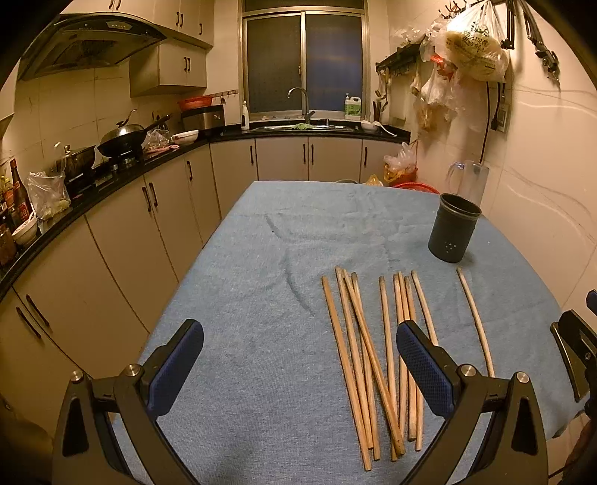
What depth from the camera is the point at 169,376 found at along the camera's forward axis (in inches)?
2.66

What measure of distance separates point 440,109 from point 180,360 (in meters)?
1.29

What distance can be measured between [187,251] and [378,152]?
1.41 metres

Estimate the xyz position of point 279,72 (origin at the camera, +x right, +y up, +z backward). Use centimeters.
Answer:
(-17.1, 164.8, -156.5)

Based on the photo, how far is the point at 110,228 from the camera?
2.180 feet

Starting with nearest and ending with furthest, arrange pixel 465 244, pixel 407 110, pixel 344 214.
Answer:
pixel 465 244 < pixel 344 214 < pixel 407 110

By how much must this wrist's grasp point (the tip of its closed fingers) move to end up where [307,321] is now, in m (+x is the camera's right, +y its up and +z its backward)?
(0.011, -0.038, -0.119)

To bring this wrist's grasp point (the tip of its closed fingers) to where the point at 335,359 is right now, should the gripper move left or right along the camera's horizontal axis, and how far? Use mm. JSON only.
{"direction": "right", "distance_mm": 37}

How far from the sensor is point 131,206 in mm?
775

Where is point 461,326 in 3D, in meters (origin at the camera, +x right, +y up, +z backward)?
(0.207, -0.089, -0.227)

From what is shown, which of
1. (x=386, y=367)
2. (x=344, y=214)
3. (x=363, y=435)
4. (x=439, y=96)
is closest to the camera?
(x=363, y=435)

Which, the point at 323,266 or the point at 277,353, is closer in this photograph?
the point at 277,353

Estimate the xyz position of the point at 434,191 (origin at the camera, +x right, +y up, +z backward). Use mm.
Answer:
(623, 296, -882)

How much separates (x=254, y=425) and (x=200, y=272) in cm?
22.9

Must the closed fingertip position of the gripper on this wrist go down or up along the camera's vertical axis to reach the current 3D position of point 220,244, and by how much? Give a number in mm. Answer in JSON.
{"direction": "up", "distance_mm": 55}

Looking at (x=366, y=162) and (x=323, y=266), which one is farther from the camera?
(x=366, y=162)

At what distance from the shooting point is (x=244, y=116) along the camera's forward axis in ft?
5.06

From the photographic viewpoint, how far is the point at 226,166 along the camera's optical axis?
1.52 m

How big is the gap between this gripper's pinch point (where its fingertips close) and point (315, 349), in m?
0.11

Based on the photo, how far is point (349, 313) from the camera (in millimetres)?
254

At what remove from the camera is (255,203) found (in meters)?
0.51

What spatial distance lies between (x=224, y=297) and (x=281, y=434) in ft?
0.59

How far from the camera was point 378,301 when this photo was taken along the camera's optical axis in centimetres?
27.1

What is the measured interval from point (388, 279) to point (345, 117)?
1916 mm

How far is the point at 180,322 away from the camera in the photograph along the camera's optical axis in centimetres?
23.9

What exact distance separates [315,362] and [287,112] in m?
2.14
